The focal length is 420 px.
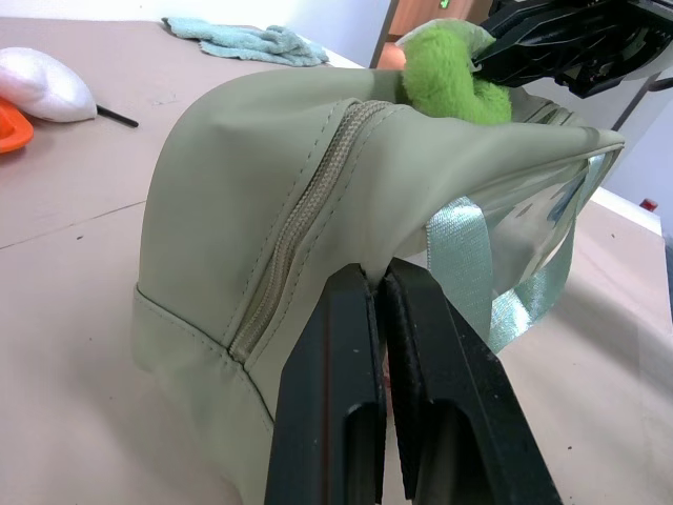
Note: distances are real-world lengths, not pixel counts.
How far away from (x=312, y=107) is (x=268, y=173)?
24mm

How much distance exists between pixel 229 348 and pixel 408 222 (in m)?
0.078

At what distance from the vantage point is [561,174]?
166 millimetres

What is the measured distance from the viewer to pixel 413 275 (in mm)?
86

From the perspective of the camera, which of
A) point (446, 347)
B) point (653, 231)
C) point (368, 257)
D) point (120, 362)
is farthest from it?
point (653, 231)

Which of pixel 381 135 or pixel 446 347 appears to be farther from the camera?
pixel 381 135

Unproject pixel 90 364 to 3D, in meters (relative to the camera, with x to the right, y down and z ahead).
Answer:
(-0.118, 0.054, 0.197)

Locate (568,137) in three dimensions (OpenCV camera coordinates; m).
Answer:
(0.087, -0.043, 0.154)

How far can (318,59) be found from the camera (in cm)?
73.7

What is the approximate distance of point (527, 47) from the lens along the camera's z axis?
0.167 m

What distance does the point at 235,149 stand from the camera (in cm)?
12.6

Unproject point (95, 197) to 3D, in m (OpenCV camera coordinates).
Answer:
(-0.171, -0.039, 0.292)

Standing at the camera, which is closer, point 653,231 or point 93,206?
point 93,206

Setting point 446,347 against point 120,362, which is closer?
point 446,347

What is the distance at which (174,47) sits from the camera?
598 mm

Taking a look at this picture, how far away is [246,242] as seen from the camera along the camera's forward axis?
129 mm

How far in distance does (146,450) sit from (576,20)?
258 millimetres

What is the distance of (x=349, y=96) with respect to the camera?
142mm

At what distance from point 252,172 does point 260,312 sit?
43 mm

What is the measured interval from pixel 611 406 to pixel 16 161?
453 millimetres

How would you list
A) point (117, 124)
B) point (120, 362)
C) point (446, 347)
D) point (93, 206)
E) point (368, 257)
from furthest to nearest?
point (117, 124) > point (93, 206) > point (120, 362) > point (368, 257) > point (446, 347)

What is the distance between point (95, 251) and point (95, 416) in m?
0.111

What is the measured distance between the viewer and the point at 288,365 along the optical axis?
67mm
